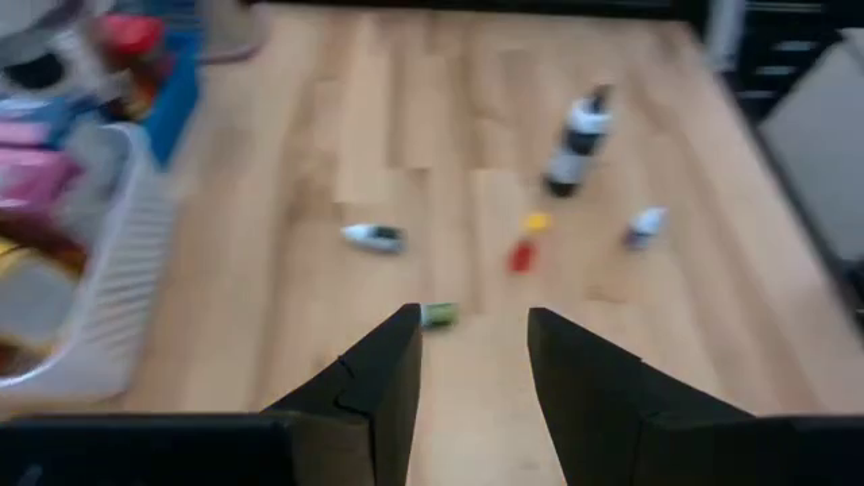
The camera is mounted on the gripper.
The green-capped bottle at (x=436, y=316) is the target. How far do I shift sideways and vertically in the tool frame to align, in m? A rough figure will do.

Go 0.01 m left and 0.11 m down.

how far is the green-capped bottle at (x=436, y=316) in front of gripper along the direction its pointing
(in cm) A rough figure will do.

Close to 20 cm.

